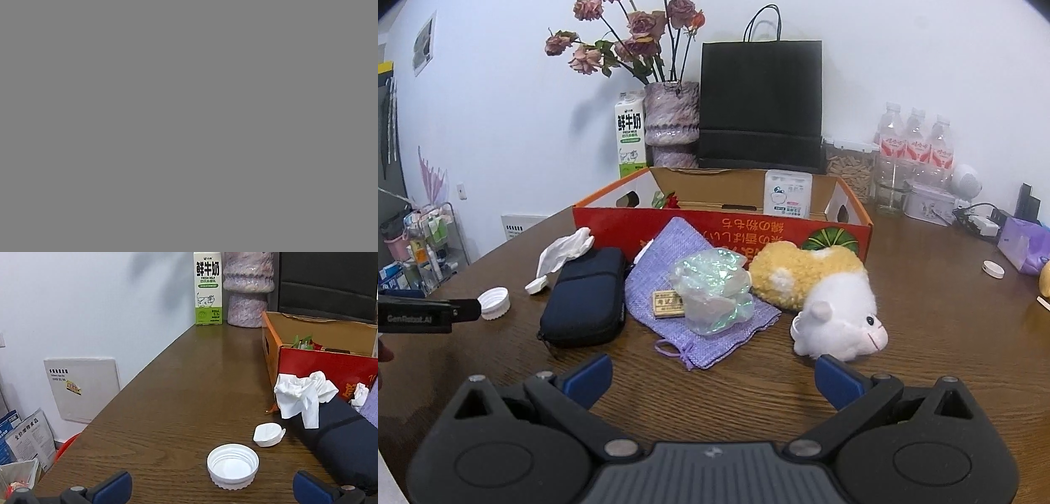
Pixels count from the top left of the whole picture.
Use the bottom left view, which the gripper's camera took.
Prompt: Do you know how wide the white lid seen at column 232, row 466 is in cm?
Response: 4.1 cm

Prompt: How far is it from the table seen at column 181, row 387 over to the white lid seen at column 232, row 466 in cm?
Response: 18.2 cm

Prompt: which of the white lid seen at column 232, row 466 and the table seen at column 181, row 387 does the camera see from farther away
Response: The table

